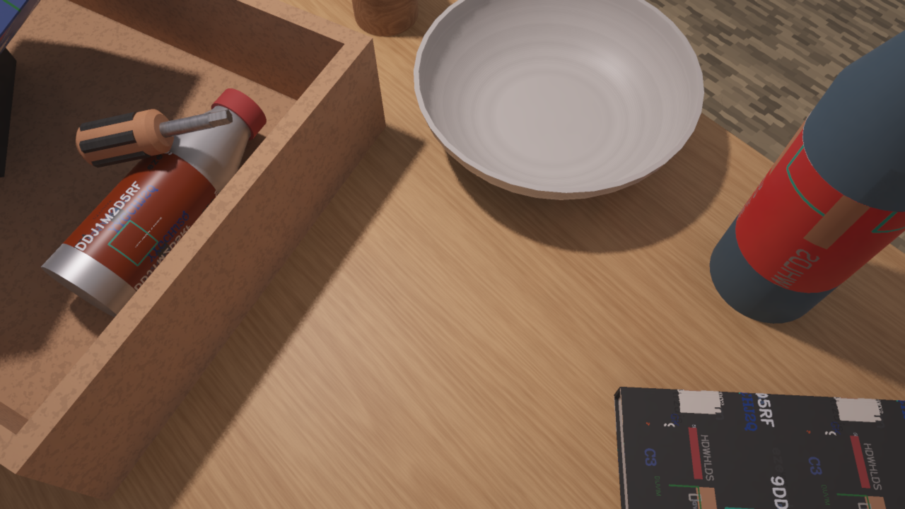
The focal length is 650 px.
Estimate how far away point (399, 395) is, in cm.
34.0
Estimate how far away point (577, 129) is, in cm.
41.6
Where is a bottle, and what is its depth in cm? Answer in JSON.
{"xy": [153, 209], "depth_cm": 34.3}
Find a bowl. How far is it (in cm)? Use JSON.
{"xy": [558, 92], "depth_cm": 43.0}
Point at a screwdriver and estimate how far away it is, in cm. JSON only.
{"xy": [138, 135], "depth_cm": 33.5}
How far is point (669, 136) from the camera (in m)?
0.39
